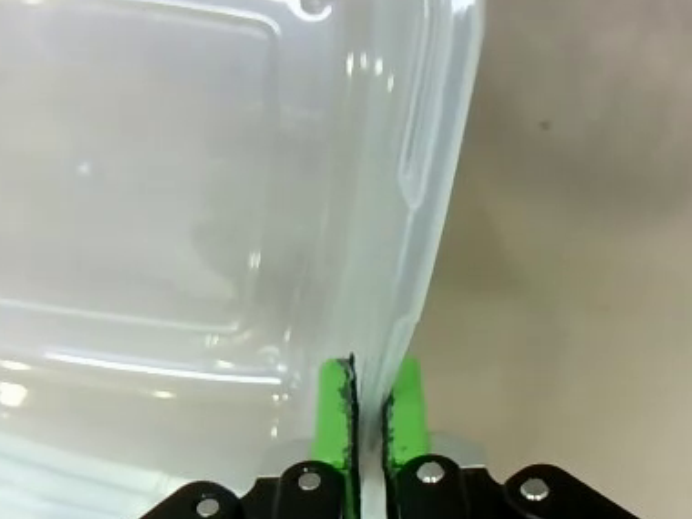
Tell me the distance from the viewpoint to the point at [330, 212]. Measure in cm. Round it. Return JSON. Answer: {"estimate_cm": 21}
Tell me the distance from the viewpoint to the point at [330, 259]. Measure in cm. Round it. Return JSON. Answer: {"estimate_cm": 22}
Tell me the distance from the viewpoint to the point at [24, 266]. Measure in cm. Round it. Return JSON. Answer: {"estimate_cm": 22}
